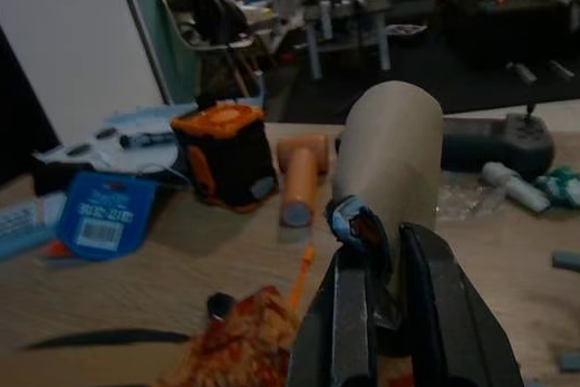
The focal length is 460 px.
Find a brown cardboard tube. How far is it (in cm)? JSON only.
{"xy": [301, 176], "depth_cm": 41.7}
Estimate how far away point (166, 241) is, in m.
0.402
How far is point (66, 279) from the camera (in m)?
0.373
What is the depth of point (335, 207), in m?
0.096
